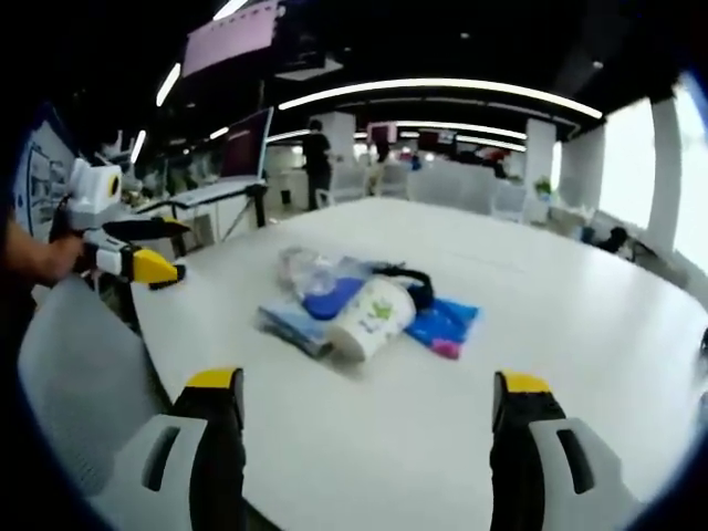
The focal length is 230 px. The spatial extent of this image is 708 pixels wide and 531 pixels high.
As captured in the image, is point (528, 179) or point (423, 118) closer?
point (528, 179)

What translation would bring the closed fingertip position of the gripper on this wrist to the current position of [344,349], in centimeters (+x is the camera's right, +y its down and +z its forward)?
(-3.1, 2.4, 9.6)

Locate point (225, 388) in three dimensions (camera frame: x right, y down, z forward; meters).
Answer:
(-0.058, 0.050, 0.076)

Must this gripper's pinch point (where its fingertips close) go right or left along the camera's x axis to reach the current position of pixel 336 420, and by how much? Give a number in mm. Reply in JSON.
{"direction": "left", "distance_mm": 35}

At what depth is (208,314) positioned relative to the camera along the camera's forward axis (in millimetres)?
292

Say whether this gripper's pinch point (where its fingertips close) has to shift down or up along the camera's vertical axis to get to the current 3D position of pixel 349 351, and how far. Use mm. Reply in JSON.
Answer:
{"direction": "down", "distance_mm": 25}

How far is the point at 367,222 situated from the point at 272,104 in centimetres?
538.1

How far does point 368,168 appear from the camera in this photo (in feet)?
8.956

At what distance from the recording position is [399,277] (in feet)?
1.246

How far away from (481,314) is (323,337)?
0.228 m

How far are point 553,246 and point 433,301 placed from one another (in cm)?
67.6

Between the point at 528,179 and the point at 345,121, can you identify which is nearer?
the point at 528,179

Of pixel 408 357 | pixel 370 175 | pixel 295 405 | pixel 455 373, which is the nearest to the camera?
pixel 295 405

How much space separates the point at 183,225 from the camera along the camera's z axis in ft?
0.819

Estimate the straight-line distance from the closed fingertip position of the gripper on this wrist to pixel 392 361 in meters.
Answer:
0.123

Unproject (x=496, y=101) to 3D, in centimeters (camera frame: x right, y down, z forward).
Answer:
(273.0, -349.2, 335.2)

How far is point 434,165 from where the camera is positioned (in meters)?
1.261

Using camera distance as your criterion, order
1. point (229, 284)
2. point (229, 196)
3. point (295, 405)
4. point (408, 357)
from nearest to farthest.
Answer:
1. point (295, 405)
2. point (408, 357)
3. point (229, 284)
4. point (229, 196)

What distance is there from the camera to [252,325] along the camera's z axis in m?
0.282

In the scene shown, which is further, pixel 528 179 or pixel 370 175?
pixel 528 179

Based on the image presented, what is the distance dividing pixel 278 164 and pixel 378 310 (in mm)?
5318

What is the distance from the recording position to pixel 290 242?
562 mm

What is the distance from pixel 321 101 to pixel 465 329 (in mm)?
5966

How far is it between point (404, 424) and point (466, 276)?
0.322 meters

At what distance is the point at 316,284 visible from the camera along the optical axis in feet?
1.053

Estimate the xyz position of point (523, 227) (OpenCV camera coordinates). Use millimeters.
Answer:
(694, -183, 842)

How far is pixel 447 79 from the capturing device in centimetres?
267.7
